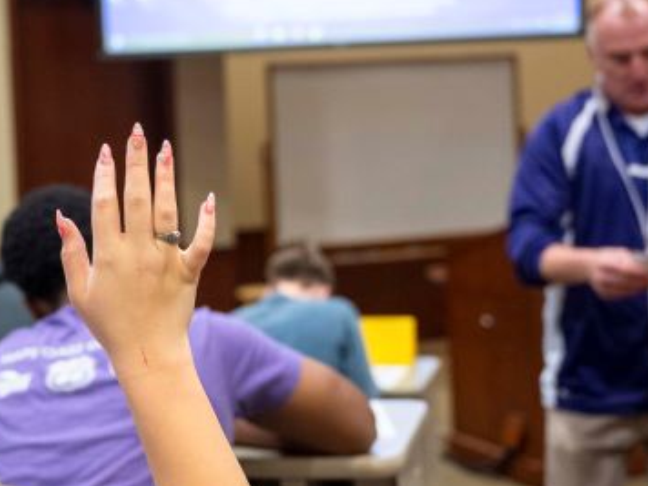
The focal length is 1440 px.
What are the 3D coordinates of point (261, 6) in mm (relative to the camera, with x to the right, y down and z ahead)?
(-228, -858, 5163)

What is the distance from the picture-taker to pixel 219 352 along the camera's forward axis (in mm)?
2019

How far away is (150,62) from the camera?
653 cm

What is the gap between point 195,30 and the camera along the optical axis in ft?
16.9

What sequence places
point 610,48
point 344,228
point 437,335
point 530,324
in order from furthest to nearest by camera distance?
point 437,335
point 344,228
point 530,324
point 610,48

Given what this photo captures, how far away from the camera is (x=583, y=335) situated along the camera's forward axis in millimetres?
2976

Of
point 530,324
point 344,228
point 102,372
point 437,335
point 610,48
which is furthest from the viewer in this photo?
point 437,335

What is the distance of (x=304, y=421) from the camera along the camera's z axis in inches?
85.4

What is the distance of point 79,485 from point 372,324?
1709 millimetres

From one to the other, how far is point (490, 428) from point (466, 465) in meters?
0.21

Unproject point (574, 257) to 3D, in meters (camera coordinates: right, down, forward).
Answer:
(0.49, 0.03, 2.86)

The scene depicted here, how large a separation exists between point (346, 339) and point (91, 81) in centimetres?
388

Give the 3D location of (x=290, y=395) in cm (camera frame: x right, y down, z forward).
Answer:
(-5, 22, 212)

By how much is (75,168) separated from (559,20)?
7.90ft

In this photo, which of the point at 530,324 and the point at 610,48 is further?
the point at 530,324

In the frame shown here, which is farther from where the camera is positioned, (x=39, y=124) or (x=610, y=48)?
(x=39, y=124)

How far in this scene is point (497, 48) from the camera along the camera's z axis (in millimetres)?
6905

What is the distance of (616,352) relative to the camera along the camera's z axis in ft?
9.64

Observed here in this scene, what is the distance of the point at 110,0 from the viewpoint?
512 cm

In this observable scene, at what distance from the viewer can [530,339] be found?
5016mm

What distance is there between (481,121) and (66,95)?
1858mm

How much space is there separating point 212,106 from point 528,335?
218 cm

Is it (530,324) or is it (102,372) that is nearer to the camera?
(102,372)
